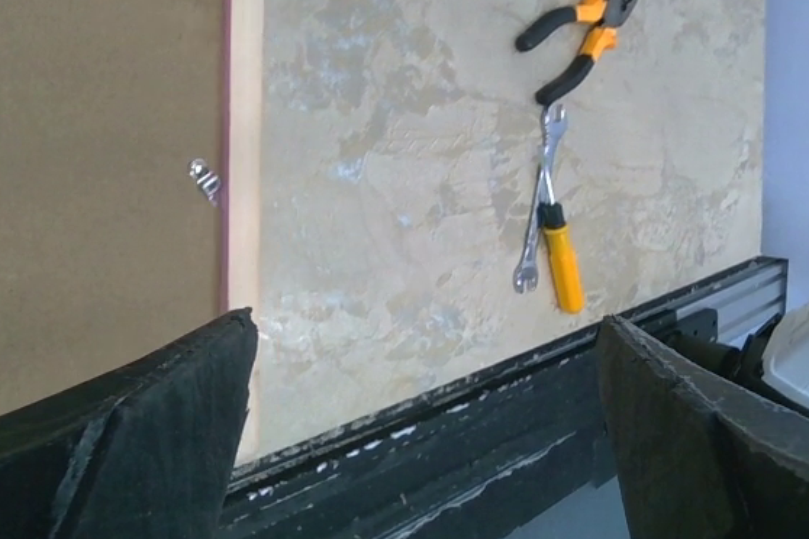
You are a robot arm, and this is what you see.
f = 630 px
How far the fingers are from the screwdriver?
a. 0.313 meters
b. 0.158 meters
a.

